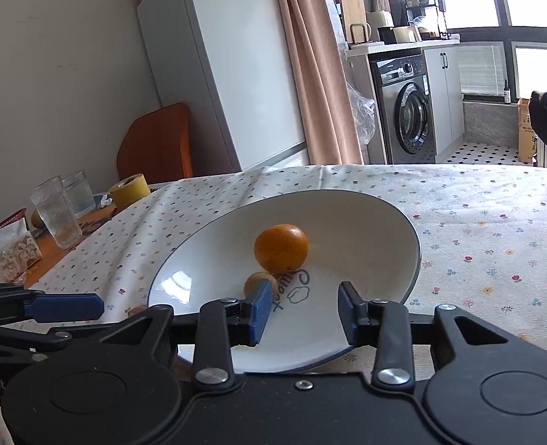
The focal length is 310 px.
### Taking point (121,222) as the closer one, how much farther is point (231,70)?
around 469mm

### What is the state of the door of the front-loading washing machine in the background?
Shut

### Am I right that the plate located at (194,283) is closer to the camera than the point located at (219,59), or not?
yep

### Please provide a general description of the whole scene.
A black gripper is positioned in front of a white dish that holds a round orange item and a smaller tan item, on a table with a speckled white covering. Drinking glasses and a roll of yellow tape are at the left side of the table. An orange chair, a tall grey cabinet-like unit, a pinkish curtain and a front-loading washing machine are visible in the background.

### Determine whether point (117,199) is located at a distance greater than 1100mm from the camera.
nope

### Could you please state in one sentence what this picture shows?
The picture shows a black robotic gripper facing a white dish with two round items in it, on a speckled tablecloth in a furnished room.

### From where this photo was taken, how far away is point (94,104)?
around 1139mm

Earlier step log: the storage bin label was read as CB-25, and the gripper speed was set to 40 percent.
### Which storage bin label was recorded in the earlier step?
CB-25

